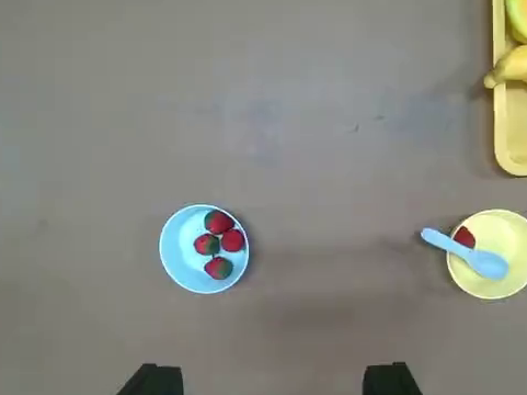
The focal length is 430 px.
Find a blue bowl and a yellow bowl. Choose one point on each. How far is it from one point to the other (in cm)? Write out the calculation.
Blue bowl: at (182, 261), depth ≈ 58.7 cm
Yellow bowl: at (503, 233), depth ≈ 57.6 cm
Gap in the image plane ≈ 44.2 cm
Depth gap = 58.7 - 57.6 = 1.1 cm
Straight-line distance = sqrt(gap in the image plane^2 + depth gap^2) = sqrt(44.2^2 + 1.1^2) = 44.2 cm
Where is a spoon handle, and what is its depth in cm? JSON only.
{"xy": [433, 236], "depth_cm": 54.1}
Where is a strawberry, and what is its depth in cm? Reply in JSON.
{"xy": [218, 267], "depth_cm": 56.5}
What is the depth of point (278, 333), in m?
0.624
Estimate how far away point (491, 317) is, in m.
0.610
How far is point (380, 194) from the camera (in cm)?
58.6
